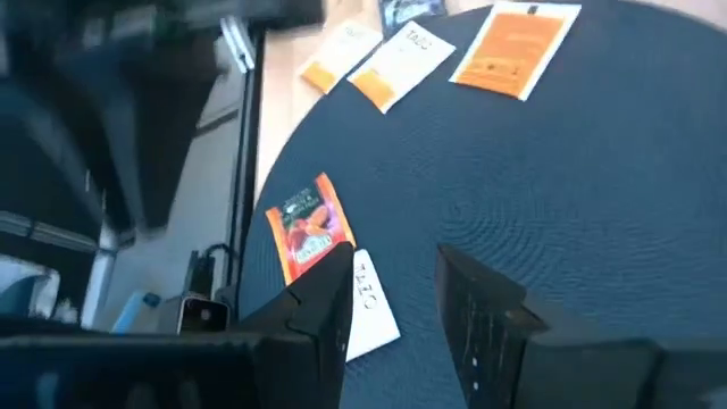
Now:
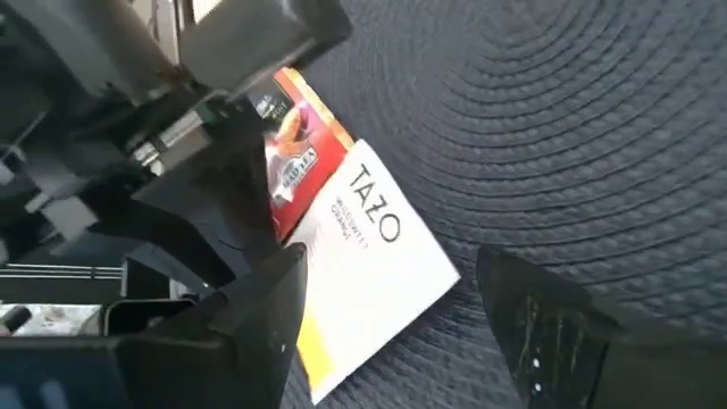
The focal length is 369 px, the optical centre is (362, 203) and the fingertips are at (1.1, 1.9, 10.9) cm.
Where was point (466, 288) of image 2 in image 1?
[403, 341]
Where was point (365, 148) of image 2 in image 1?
[365, 255]
